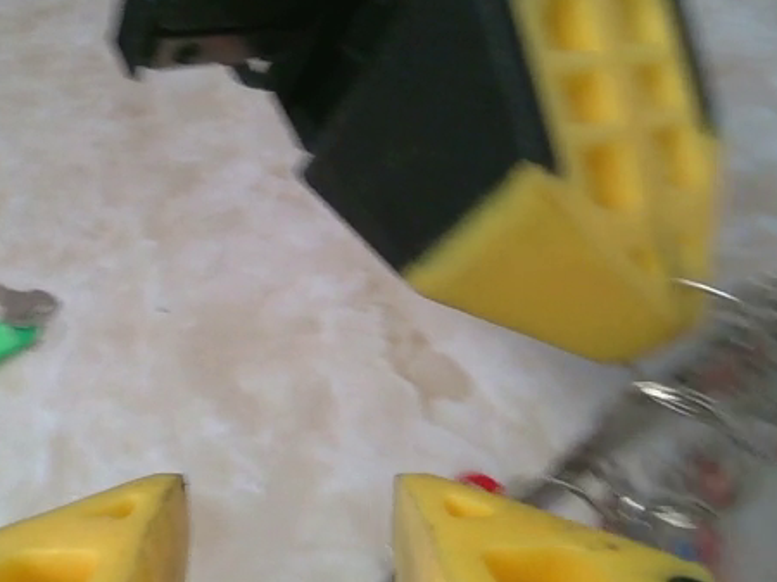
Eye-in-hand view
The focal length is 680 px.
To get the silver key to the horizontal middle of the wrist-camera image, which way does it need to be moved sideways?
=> right
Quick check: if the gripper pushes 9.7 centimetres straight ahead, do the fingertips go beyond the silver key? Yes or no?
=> no
